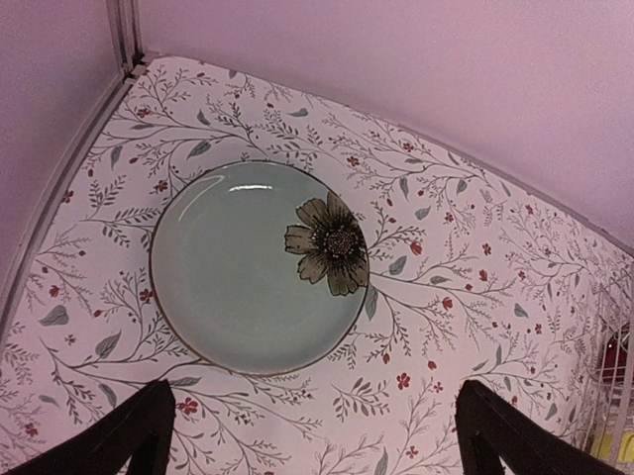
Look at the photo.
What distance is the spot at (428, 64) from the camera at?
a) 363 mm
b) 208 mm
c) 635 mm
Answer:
a)
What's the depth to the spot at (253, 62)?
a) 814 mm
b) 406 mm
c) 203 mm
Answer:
b)
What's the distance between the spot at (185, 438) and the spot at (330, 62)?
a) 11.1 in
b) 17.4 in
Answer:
b)
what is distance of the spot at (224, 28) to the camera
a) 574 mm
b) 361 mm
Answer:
b)
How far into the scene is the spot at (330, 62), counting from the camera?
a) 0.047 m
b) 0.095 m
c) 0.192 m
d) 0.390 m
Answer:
d)
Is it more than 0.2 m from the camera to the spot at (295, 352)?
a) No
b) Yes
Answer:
b)
